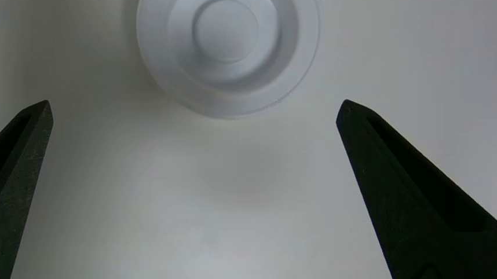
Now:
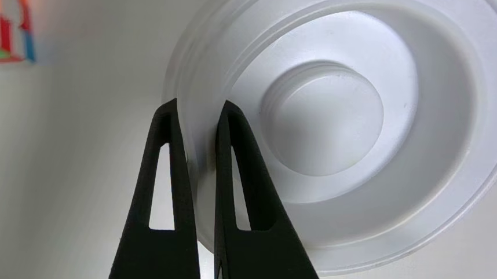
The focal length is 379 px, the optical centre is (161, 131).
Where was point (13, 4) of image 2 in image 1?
out of view
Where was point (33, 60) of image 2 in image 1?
out of view
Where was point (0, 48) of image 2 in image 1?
out of view
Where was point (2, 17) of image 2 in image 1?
out of view
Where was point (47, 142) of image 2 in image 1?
[3, 99]
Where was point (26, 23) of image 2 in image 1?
out of view
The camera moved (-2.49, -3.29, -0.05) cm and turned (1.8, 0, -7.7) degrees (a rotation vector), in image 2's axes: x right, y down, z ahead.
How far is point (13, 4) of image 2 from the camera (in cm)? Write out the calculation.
Match in image 1: out of view, so can't triangulate
Depth by eye ≈ 20.8 cm
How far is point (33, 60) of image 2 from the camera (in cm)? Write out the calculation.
Match in image 1: out of view, so can't triangulate
Depth by eye ≈ 23.5 cm
